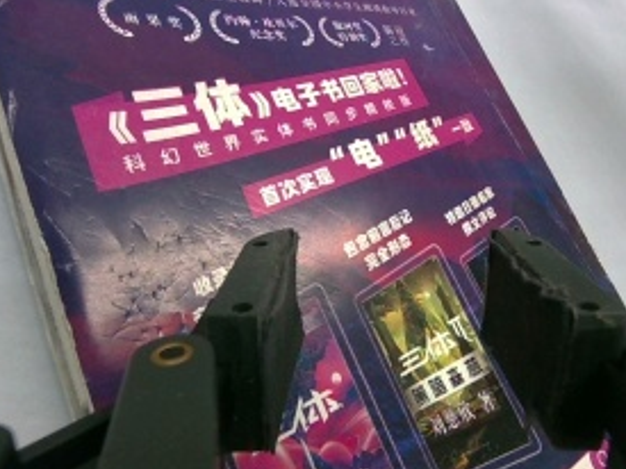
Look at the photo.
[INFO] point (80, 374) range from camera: 104 millimeters
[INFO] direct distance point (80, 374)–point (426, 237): 108 millimeters
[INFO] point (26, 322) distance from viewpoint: 124 millimeters
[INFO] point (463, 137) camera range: 197 millimeters
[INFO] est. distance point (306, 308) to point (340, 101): 79 millimeters
